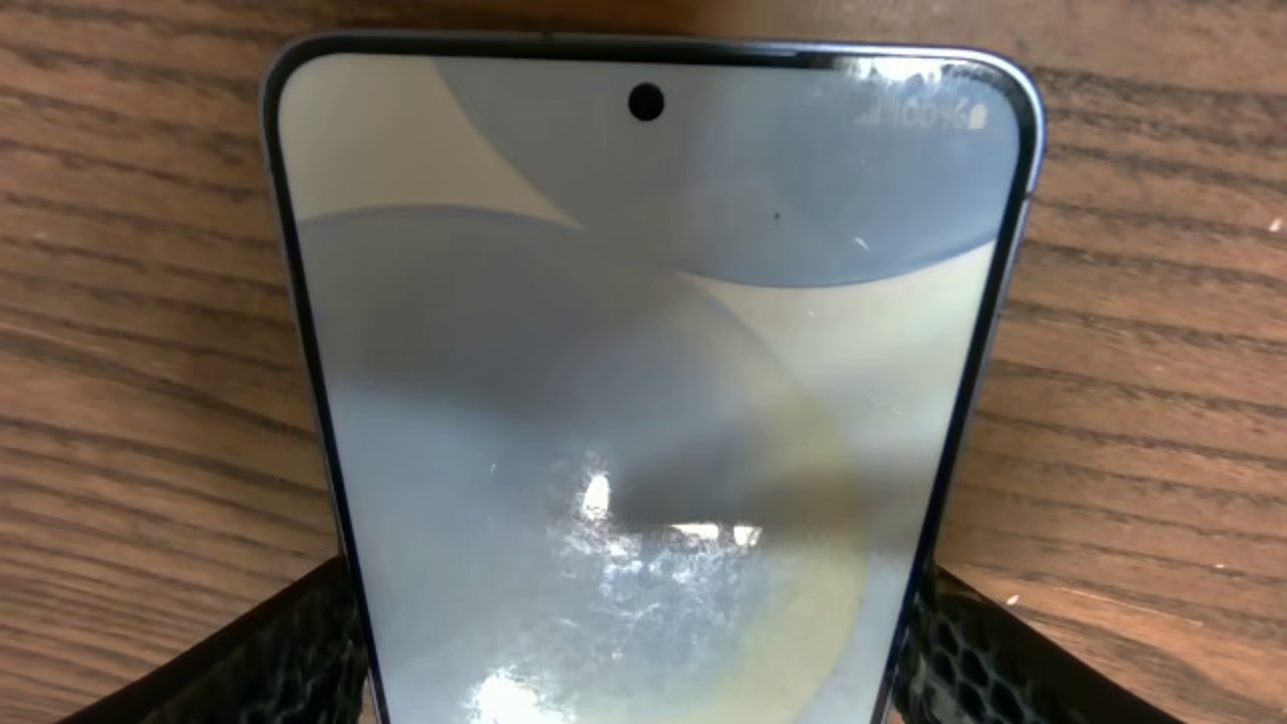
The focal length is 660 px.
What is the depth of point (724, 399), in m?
0.069
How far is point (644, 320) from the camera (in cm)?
6.5
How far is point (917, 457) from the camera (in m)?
0.072
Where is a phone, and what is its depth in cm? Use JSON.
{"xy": [650, 244], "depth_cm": 6.2}
